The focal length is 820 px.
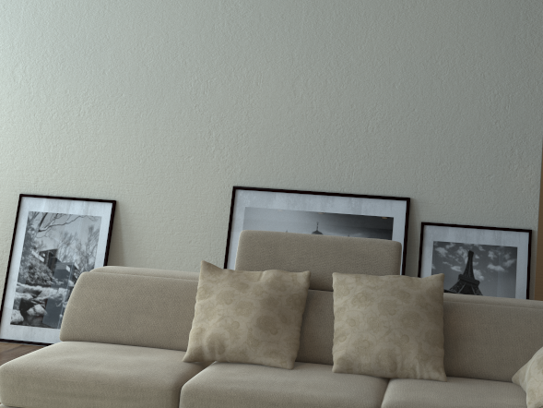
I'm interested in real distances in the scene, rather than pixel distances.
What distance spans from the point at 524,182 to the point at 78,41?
10.4 feet

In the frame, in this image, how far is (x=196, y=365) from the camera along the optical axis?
3605mm

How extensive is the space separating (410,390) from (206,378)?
0.82 m

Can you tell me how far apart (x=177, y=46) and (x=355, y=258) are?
2.42m

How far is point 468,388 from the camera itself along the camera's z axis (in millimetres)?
3354

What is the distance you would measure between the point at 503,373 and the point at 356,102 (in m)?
2.34

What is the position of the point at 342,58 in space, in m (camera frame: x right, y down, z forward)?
(0.47, -0.96, 5.34)

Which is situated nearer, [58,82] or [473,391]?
[473,391]

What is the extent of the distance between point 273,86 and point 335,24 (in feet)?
1.90

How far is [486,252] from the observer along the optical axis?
16.8ft

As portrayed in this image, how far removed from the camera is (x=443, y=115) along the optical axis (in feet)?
17.1

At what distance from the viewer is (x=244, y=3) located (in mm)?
5478

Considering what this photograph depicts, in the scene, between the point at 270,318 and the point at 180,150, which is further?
the point at 180,150

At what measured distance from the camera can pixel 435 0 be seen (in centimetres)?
520

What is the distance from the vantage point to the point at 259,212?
5.43m

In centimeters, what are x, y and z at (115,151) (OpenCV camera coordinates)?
(-106, -36, 569)

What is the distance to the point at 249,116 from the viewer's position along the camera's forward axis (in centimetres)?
548

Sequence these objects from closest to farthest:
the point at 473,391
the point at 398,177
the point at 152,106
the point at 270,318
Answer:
the point at 473,391, the point at 270,318, the point at 398,177, the point at 152,106

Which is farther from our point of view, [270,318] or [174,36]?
[174,36]

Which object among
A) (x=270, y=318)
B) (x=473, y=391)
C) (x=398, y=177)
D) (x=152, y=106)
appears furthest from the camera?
(x=152, y=106)

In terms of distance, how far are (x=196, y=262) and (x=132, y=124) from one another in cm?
104

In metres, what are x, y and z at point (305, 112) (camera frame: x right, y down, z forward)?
(0.23, -0.61, 5.40)

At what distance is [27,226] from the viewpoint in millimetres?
5778
